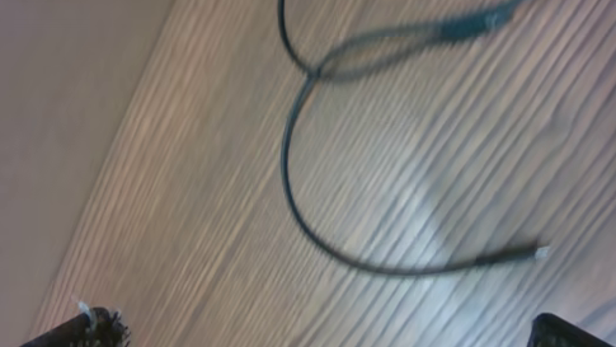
depth check: the surface at (396, 257) beyond the surface at (263, 37)?
(1) Yes
(2) No
(2)
In terms of distance to the camera, which is greater: the surface at (515, 47) or the surface at (108, 191)?
(1) the surface at (515, 47)
(2) the surface at (108, 191)
(2)
Range to the surface at (351, 116)?
(1) 286 mm
(2) 543 mm
(1)
closer to camera: the surface at (98, 257) or the surface at (522, 1)?
(1) the surface at (98, 257)
(2) the surface at (522, 1)
(2)
